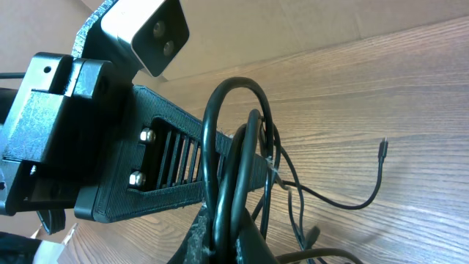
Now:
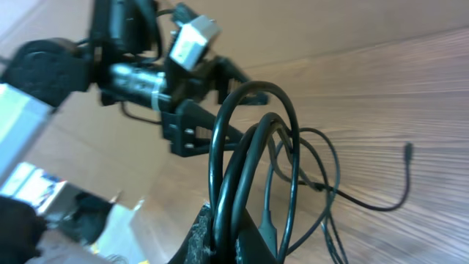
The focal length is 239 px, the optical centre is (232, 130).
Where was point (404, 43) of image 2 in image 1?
[317, 52]
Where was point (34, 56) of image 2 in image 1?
moved
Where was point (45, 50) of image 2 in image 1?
moved
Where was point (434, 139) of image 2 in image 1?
[345, 134]
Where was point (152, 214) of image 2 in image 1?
[86, 242]
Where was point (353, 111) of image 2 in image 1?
[280, 114]
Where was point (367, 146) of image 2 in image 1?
[294, 145]
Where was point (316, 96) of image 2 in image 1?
[248, 102]
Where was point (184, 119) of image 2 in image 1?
moved
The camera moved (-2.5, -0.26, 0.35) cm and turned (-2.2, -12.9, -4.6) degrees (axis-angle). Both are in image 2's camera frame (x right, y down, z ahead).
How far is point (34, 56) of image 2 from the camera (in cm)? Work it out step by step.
In image 1: it moved, so can't triangulate
Depth by eye ~ 23.5 cm
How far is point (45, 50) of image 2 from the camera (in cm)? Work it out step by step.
In image 1: it moved, so can't triangulate
Depth by eye ~ 23.7 cm
